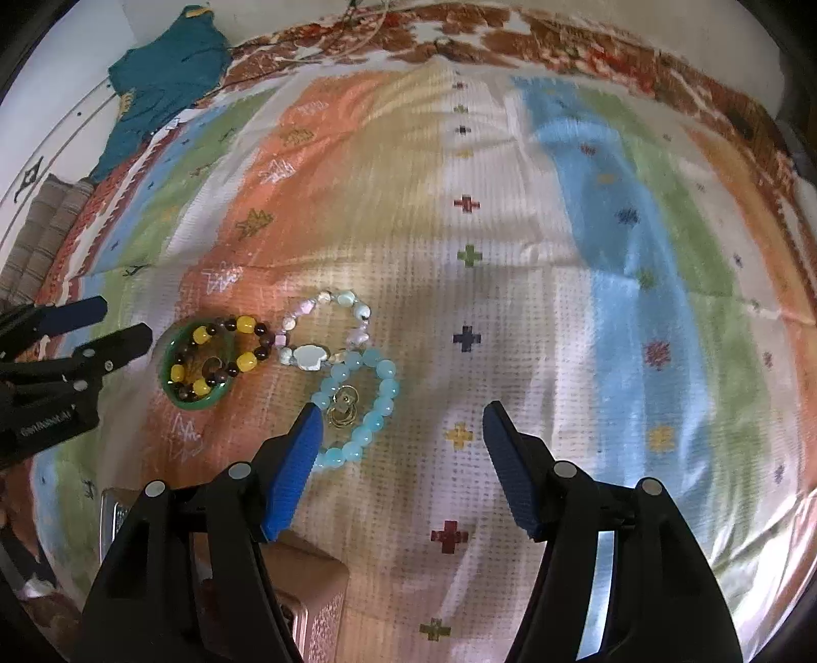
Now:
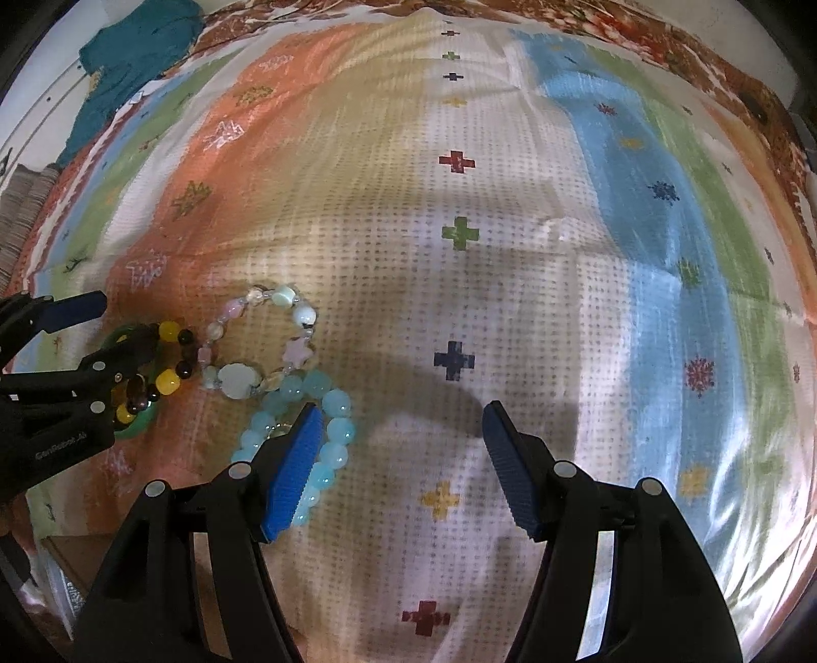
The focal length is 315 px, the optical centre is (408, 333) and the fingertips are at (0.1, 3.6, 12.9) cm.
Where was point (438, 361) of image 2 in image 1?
[456, 340]
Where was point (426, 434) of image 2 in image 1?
[448, 389]
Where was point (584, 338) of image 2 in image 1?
[558, 322]
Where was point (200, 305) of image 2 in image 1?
[274, 304]
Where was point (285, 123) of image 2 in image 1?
[331, 166]
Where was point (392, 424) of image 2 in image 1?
[424, 383]
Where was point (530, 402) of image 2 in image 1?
[522, 365]
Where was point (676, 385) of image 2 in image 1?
[636, 361]
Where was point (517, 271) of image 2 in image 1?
[509, 279]
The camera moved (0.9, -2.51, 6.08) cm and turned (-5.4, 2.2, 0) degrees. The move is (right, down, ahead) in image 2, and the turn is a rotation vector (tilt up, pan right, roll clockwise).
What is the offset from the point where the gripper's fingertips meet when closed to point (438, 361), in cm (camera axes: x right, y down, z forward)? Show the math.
Match in image 1: (456, 340)
Lens distortion: small
Corrected for the turn = (456, 340) rotated by (5.4, -2.2, 0) degrees = (444, 310)
Parallax in y = 310 - 361 = -51 px
Pixels from centre = 310 - 333 = -23 px
Depth = (focal length · move down - pixels from centre · move ahead) / parallax = (315 · (-2.51) - (-23) · 6.08) / (-51) = (-790.65 - (-139.84)) / (-51) = -650.81 / (-51) = 12.8 cm
Right of the camera = (x - centre x) · depth / focal length = (438 - 408) · 12.8 / 315 = 1.2 cm
Down from the camera = (y - centre y) · depth / focal length = (361 - 333) · 12.8 / 315 = 1.1 cm
Offset = (right, down, depth) - fingertips = (1.2, 1.1, 12.8) - (0.1, 3.6, 12.9) = (1.1, -2.5, -0.1) cm
Between the fingers? no
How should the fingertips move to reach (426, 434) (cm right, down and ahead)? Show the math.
Match in image 1: (448, 389)
Lens distortion: small
Corrected for the turn = (448, 389) rotated by (5.4, -2.2, 0) degrees = (435, 359)
Parallax in y = 359 - 434 = -75 px
Pixels from centre = 359 - 333 = 26 px
Depth = (focal length · move down - pixels from centre · move ahead) / parallax = (315 · (-2.51) - 26 · 6.08) / (-75) = (-790.65 - 158.08) / (-75) = -948.73 / (-75) = 12.6 cm
Right of the camera = (x - centre x) · depth / focal length = (426 - 408) · 12.6 / 315 = 0.7 cm
Down from the camera = (y - centre y) · depth / focal length = (434 - 333) · 12.6 / 315 = 4.0 cm
Offset = (right, down, depth) - fingertips = (0.7, 4.0, 12.6) - (0.1, 3.6, 12.9) = (0.6, 0.4, -0.3) cm
Between the fingers? yes
